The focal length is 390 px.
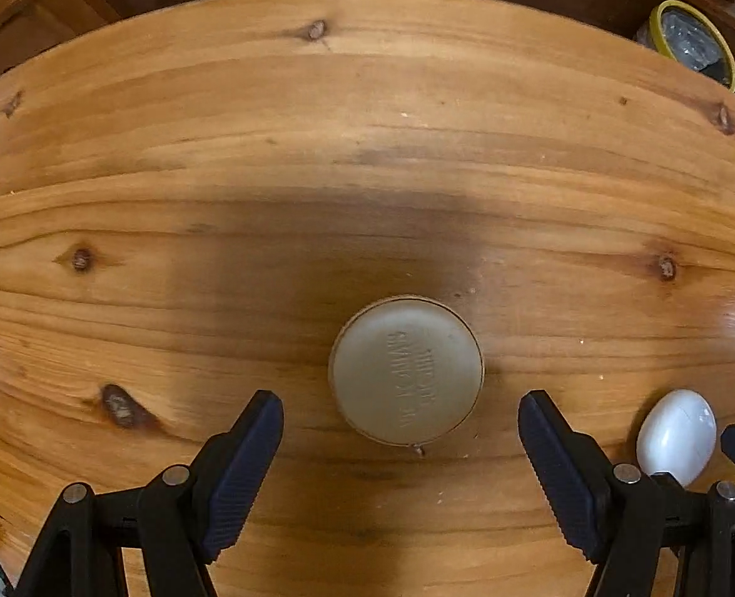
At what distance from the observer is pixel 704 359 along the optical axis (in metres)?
0.138

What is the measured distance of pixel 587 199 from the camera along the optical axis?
0.136 m

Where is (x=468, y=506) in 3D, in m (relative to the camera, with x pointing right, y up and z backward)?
(0.042, -0.089, -0.142)

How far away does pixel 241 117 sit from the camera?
13.7 centimetres

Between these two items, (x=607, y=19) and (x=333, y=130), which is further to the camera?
(x=607, y=19)

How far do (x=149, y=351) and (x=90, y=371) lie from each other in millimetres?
40

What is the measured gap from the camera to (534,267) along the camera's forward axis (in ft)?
0.452

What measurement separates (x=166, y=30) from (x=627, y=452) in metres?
0.302

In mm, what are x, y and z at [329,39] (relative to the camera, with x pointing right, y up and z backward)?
(-18, 108, -135)

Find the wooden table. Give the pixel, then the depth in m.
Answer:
(333, 140), 0.137 m

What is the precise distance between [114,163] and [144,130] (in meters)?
0.020

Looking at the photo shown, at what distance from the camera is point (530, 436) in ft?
0.326

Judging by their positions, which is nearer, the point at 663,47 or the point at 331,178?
the point at 331,178

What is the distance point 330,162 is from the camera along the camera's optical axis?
13.7 cm

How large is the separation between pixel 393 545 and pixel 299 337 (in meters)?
0.101

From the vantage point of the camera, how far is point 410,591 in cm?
14.5

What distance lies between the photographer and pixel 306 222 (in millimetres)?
139

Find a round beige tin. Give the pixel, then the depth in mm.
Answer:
(405, 369), 124 mm

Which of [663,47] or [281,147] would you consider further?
[663,47]
